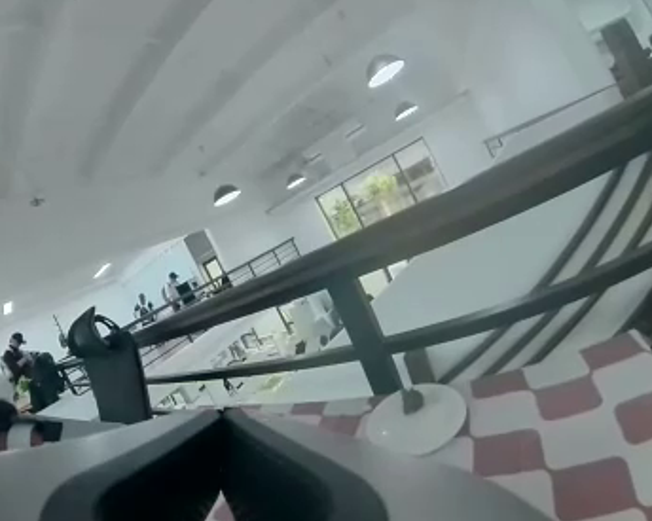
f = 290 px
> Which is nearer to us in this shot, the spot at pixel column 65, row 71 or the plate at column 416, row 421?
plate at column 416, row 421
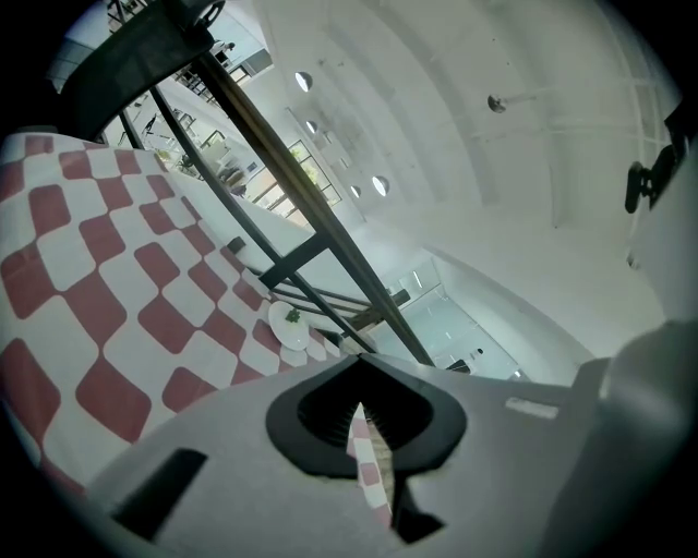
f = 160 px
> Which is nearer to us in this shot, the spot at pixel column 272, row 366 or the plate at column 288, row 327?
spot at pixel column 272, row 366
